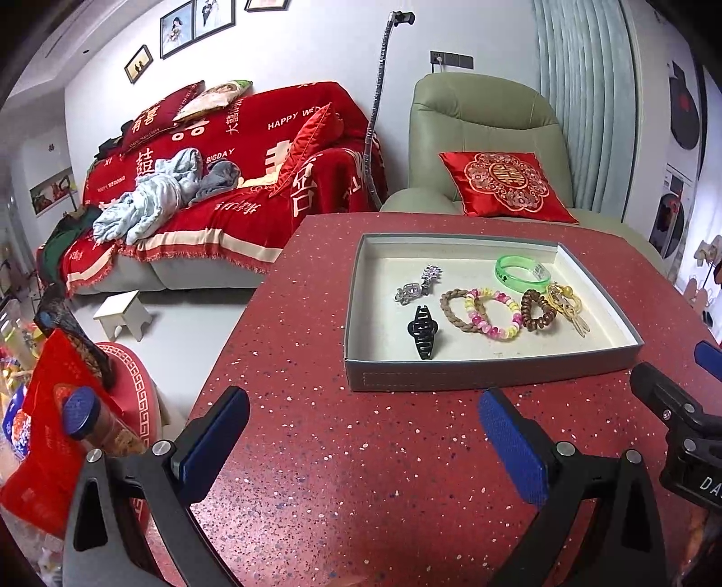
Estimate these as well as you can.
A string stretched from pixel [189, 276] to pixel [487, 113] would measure 147.0 cm.
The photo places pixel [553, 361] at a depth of 17.6 cm.
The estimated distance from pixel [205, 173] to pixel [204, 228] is 63.4 cm.
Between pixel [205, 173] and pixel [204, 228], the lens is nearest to pixel [204, 228].
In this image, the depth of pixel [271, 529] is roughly 12.6 cm.
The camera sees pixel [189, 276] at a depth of 102.6 cm.
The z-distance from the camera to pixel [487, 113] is 90.0 cm.
